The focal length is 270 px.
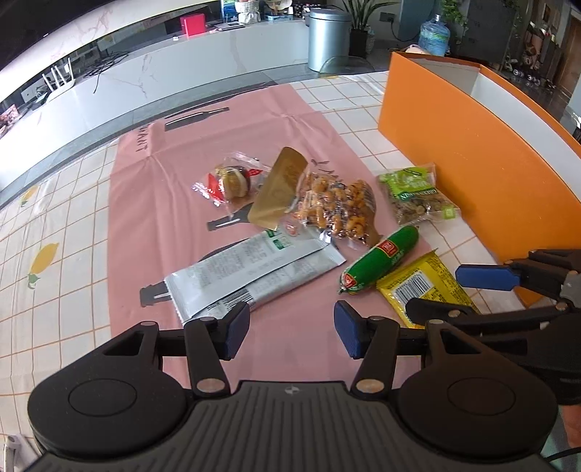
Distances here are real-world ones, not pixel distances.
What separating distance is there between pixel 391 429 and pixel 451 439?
0.014 m

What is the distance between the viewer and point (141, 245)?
23.3cm

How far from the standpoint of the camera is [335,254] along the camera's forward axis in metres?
0.224

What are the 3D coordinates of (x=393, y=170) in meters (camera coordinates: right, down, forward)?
(0.117, -0.084, 0.288)

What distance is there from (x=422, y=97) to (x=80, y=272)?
404 millimetres

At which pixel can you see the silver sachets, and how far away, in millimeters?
[250,275], 203 millimeters

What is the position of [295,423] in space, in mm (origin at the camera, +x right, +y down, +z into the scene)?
(1, 38, 48)

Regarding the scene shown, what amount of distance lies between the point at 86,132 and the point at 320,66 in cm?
144.3

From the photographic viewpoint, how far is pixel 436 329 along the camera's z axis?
3.40 inches

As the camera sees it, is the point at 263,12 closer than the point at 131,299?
No

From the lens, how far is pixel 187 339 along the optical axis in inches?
3.31

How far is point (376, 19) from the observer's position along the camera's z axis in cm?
157.5

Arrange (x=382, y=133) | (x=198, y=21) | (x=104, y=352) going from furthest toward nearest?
(x=198, y=21) > (x=382, y=133) > (x=104, y=352)

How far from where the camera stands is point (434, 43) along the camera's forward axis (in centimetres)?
156.4

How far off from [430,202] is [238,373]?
0.222 m

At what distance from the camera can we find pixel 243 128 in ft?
1.077

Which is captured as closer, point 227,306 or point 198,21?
point 227,306

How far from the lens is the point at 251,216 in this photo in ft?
0.783

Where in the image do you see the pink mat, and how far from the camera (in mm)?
[145, 203], 262 mm
